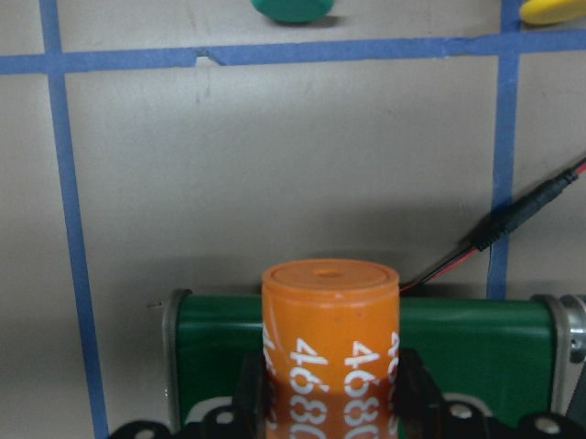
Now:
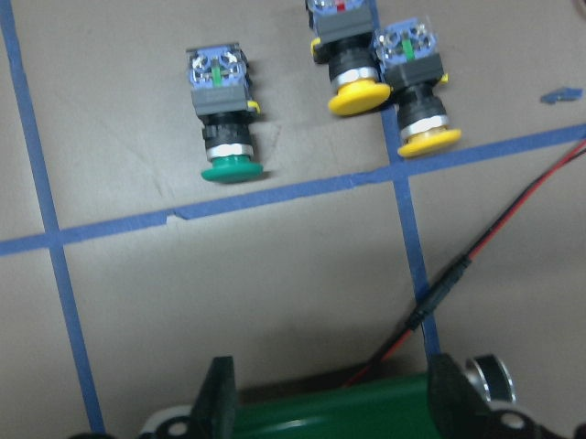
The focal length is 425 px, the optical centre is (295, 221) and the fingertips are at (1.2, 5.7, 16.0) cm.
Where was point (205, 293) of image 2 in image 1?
[230, 162]
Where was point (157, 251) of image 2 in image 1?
[179, 99]
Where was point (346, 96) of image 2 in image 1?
out of view
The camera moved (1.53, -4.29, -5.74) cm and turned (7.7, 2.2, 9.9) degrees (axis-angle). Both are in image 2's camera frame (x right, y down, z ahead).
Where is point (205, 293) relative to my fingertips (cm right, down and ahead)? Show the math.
Same point in image 1: (230, 162)
Lens distortion: small
Corrected for the turn = (230, 162) rotated by (-7.7, -2.2, -9.9) degrees = (210, 232)
Disparity in y = 232 - 293 = -61 px
Pixels from centre = 232 - 221 = 11 px
Depth = (focal length · move down - pixels from centre · move ahead) / disparity = (425 · (-4.29) - 11 · (-5.74)) / (-61) = (-1823.25 - (-63.14)) / (-61) = -1760.11 / (-61) = 28.9 cm
Right of the camera = (x - centre x) · depth / focal length = (205 - 295) · 28.9 / 425 = -6.1 cm
Down from the camera = (y - centre y) · depth / focal length = (293 - 221) · 28.9 / 425 = 4.9 cm
From the fingertips = (right, down, depth) - fingertips = (-6.1, 4.9, 28.9) - (1.2, 5.7, 16.0) = (-7.3, -0.8, 12.9) cm
Would closing now pinch that exact spot? no
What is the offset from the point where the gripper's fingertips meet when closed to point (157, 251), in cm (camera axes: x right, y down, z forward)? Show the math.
Same point in image 1: (179, 99)
Lens distortion: small
Corrected for the turn = (179, 99) rotated by (-7.7, -2.2, -9.9) degrees = (150, 180)
Disparity in y = 180 - 251 = -71 px
Pixels from centre = 180 - 221 = -41 px
Depth = (focal length · move down - pixels from centre · move ahead) / disparity = (425 · (-4.29) - (-41) · (-5.74)) / (-71) = (-1823.25 - 235.34) / (-71) = -2058.59 / (-71) = 29.0 cm
Right of the camera = (x - centre x) · depth / focal length = (157 - 295) · 29.0 / 425 = -9.4 cm
Down from the camera = (y - centre y) · depth / focal length = (251 - 221) · 29.0 / 425 = 2.0 cm
From the fingertips = (right, down, depth) - fingertips = (-9.4, 2.0, 29.0) - (1.2, 5.7, 16.0) = (-10.6, -3.7, 13.0) cm
Would closing now pinch that exact spot? no
